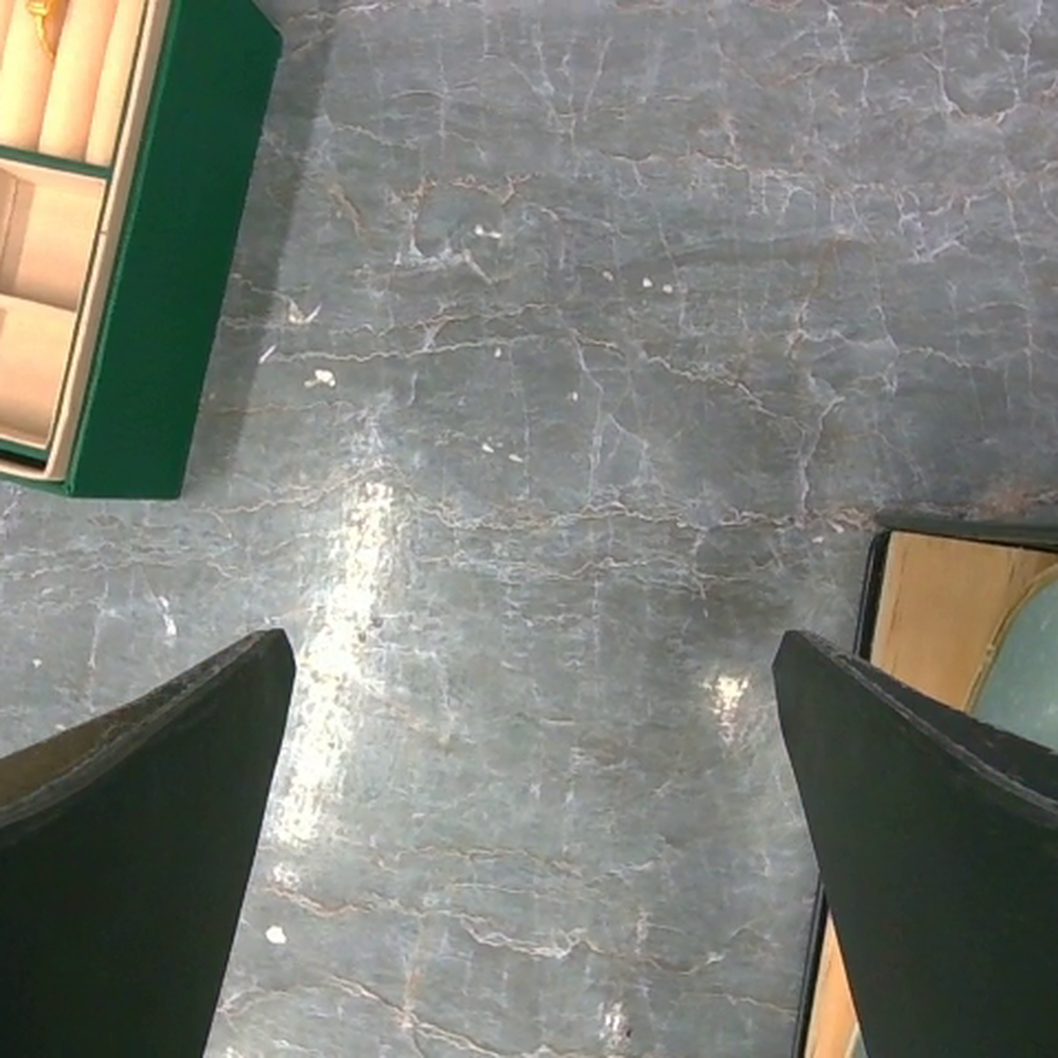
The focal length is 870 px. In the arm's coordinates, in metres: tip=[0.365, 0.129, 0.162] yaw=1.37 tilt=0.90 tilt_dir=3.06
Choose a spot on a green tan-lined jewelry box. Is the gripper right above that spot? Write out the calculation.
Green tan-lined jewelry box: pixel (49, 153)
Spot straight below the gripper: (597, 602)
Offset right in the image ≈ -0.160 m
Offset up in the image ≈ 0.139 m
Image right, in the arm's axes = (cos(yaw), sin(yaw)) = (cos(1.37), sin(1.37)) = (0.199, 0.980)
Image up, in the arm's axes = (-sin(yaw), cos(yaw)) = (-0.980, 0.199)
Move = offset right × image right + offset up × image up = -0.160 × (0.199, 0.980) + 0.139 × (-0.980, 0.199) = (-0.168, -0.129) m
Target = tip + move = (0.365, 0.129) + (-0.168, -0.129) = (0.197, 0.000) m
Length of the move = √((-0.168)² + (-0.129)²) = 0.212 m
Lined up (within 0.02 m)? 0.212 ≥ 0.02, so no
